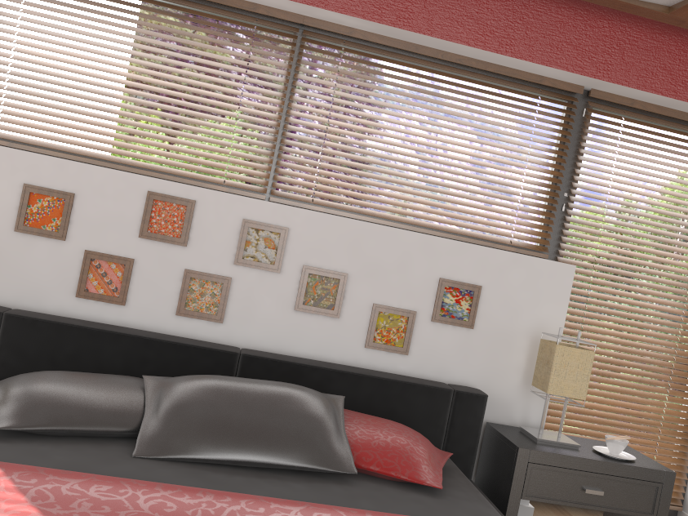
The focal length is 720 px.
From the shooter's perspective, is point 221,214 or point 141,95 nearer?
point 221,214

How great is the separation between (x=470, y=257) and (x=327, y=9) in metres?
1.29

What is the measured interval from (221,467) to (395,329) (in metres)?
1.17

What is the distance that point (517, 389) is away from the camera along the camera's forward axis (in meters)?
3.32

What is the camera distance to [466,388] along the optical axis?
10.3ft

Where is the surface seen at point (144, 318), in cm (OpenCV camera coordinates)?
(-84, 26, 309)

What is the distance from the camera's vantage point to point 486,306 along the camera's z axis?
328cm

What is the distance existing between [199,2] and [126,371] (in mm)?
1709

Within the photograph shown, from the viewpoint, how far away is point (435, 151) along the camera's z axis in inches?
139

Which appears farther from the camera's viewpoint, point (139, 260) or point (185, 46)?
point (185, 46)

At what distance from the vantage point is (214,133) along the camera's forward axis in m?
3.38

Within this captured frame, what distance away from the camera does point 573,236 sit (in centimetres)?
361

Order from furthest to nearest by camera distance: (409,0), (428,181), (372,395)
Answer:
(428,181) → (409,0) → (372,395)

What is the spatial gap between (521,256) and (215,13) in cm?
182

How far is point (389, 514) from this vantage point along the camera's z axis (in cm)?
202

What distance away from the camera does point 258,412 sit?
7.90 feet

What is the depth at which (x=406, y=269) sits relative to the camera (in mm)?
3231

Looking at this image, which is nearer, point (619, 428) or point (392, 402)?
point (392, 402)

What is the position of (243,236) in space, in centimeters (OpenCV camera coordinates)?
(-43, -9, 312)

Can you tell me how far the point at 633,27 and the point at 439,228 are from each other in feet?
4.41

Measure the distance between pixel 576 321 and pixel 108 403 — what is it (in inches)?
90.9

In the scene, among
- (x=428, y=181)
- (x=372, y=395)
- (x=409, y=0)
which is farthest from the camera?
(x=428, y=181)

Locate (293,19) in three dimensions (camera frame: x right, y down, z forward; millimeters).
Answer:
(-235, -1115, 3383)
